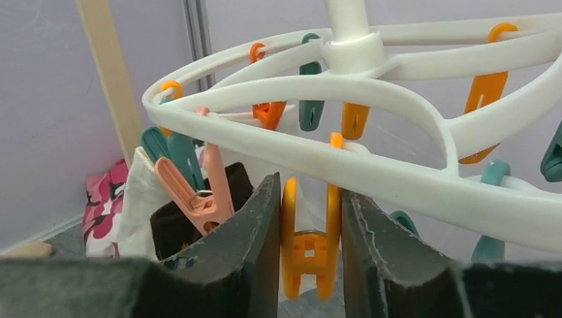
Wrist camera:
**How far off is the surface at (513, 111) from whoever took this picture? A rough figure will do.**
13 centimetres

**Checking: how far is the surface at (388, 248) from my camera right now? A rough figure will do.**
8 centimetres

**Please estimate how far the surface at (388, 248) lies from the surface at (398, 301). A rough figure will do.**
3 centimetres

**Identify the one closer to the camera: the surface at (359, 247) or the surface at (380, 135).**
The surface at (359, 247)

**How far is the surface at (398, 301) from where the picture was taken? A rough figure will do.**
5 centimetres

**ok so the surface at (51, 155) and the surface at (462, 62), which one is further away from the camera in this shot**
The surface at (51, 155)

